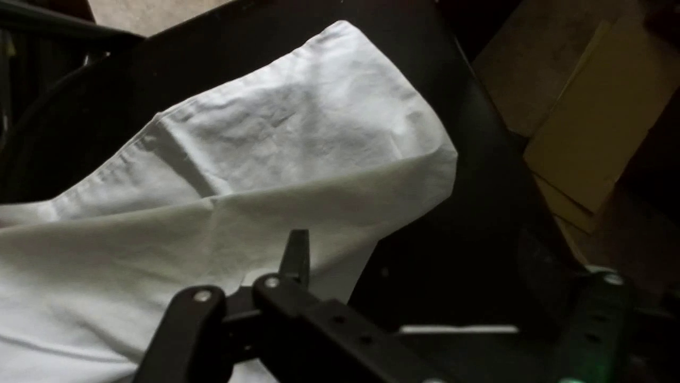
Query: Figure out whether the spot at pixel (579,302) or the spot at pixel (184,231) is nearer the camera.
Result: The spot at pixel (579,302)
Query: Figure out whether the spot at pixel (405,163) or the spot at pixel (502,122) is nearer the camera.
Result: The spot at pixel (405,163)
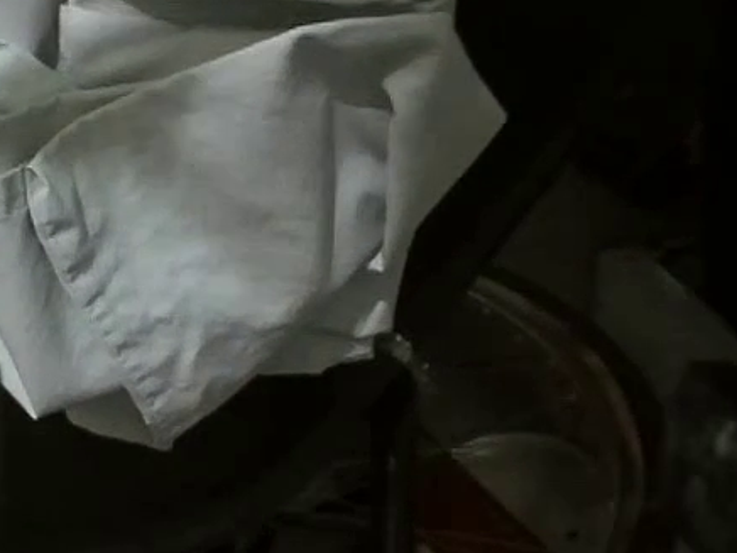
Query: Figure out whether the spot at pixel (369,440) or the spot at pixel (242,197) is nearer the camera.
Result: The spot at pixel (242,197)
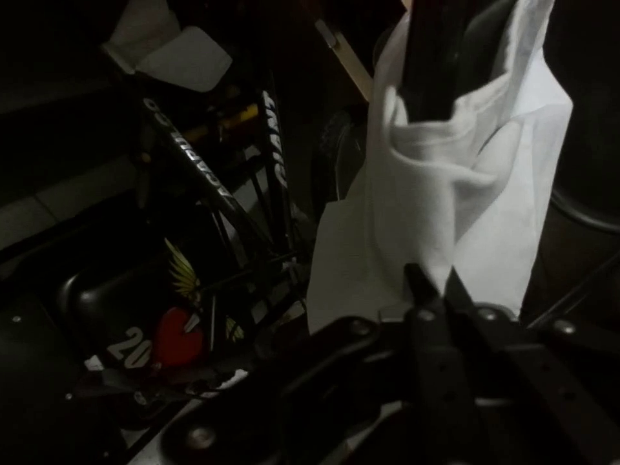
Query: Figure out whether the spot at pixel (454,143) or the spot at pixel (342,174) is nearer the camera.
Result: The spot at pixel (454,143)
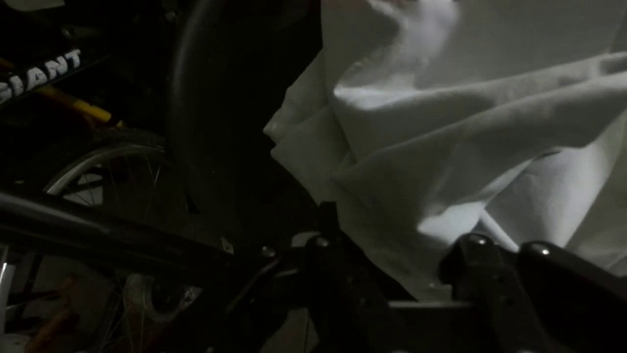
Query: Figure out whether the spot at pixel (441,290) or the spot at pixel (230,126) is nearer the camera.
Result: The spot at pixel (441,290)
